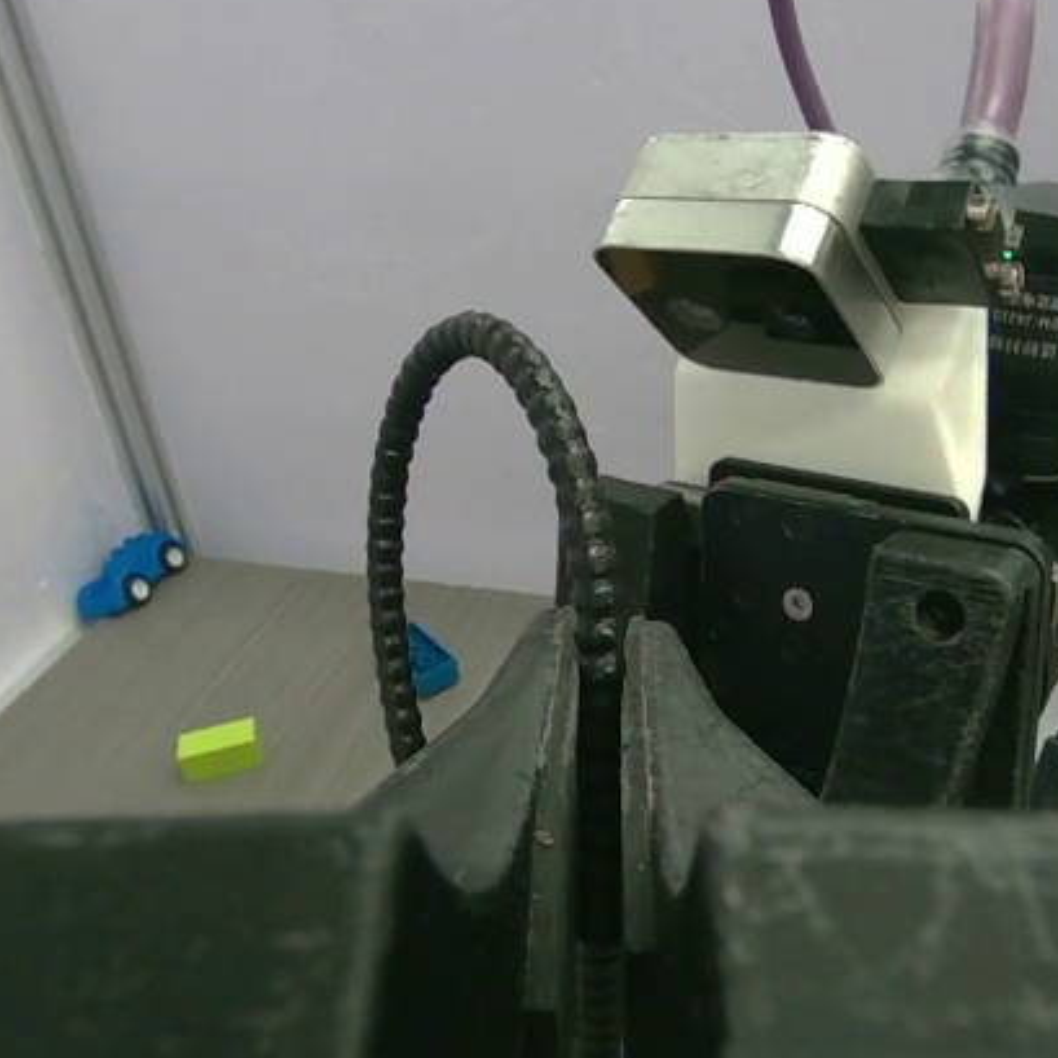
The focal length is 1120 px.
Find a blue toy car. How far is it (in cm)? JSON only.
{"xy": [146, 557], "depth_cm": 94.7}
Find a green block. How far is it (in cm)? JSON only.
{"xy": [215, 751], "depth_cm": 74.0}
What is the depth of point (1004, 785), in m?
0.172
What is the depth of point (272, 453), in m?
0.945
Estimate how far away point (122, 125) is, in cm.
82.6
